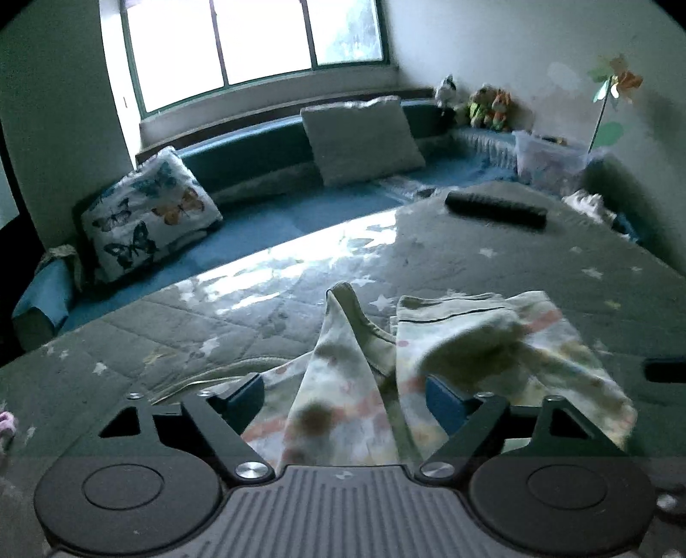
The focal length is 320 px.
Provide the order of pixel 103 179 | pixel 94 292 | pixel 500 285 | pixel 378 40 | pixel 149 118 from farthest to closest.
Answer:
pixel 378 40 > pixel 149 118 > pixel 103 179 > pixel 94 292 > pixel 500 285

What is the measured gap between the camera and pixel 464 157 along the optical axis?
1.697 metres

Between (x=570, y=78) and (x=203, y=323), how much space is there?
71.47 inches

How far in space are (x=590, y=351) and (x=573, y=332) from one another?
2.4 centimetres

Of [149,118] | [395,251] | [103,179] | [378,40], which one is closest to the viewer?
[395,251]

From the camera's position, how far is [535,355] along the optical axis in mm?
224

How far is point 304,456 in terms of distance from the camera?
165mm

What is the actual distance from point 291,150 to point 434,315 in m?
1.576

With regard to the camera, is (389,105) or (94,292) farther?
(389,105)

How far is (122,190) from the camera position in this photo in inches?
45.84

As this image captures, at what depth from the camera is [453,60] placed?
1.607 meters

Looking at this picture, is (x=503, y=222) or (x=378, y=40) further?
(x=378, y=40)

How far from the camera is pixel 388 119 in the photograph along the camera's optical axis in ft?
5.131

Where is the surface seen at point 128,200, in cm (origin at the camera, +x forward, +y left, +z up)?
(116.8, 100.7, 46.1)

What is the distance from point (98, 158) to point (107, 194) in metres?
0.357

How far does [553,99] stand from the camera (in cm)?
114.4

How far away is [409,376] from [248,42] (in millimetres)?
2656

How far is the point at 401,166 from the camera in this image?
1.648m

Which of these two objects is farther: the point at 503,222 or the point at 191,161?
the point at 191,161

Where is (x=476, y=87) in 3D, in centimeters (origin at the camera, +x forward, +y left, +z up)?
(157.6, -83.9, 136.5)

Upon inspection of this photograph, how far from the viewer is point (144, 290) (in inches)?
41.18

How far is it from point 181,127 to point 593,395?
8.176 ft

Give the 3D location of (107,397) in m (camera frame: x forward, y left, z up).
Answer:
(0.254, 0.253, -0.103)
